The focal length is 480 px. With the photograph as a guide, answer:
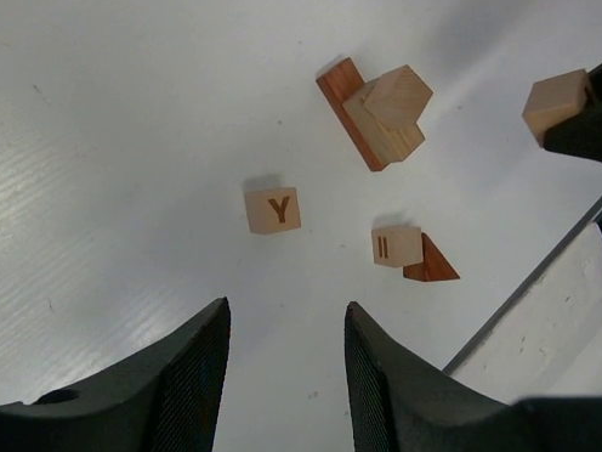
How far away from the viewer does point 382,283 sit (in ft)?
1.369

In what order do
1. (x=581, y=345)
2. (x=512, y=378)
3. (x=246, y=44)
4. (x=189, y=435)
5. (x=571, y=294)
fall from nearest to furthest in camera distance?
1. (x=189, y=435)
2. (x=246, y=44)
3. (x=512, y=378)
4. (x=571, y=294)
5. (x=581, y=345)

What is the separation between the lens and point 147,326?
0.331 meters

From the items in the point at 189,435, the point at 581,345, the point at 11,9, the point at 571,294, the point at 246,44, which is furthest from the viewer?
the point at 581,345

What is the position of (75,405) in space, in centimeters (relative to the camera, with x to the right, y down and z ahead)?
(-3.2, 2.6, 6.6)

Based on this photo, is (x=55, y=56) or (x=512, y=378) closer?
(x=55, y=56)

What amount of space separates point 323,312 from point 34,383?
21.4 centimetres

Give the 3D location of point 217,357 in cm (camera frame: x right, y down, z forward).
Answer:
(-2.3, 3.7, 13.1)

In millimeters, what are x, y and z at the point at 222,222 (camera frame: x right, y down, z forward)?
(-58, -2, 352)

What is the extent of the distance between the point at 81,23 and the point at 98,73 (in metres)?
0.031

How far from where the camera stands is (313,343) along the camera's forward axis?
0.390 meters

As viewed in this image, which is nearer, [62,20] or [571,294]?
[62,20]

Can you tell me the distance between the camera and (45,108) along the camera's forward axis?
11.81 inches

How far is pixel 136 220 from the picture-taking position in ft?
1.068

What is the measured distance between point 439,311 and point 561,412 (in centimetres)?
43.7

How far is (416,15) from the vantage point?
16.56 inches

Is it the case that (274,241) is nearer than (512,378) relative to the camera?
Yes

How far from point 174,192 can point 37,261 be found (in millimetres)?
98

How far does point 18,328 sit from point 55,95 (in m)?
0.149

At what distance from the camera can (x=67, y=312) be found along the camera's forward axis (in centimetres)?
30.8

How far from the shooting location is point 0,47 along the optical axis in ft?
0.947

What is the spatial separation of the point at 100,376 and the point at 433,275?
35.4cm

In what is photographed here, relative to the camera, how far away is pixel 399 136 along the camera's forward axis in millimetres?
363
